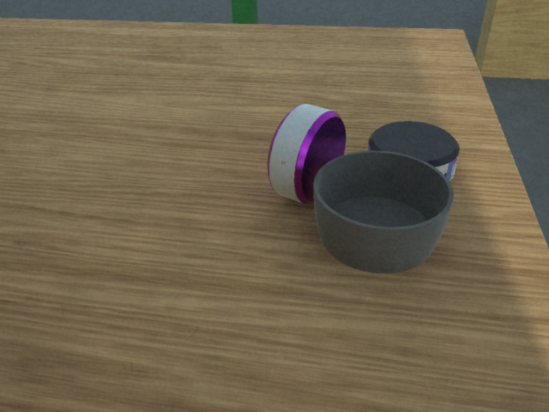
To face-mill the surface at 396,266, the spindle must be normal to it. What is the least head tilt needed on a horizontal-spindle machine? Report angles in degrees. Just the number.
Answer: 12
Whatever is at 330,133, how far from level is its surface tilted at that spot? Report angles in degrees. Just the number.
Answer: 90
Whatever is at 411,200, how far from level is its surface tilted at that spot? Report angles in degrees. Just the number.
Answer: 78
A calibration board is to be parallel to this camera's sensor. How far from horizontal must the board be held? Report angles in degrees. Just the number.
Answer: 53
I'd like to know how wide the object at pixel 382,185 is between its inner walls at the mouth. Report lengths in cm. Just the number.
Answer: 10
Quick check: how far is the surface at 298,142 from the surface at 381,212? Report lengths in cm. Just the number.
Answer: 10
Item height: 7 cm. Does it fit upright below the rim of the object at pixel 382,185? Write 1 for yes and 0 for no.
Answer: 0
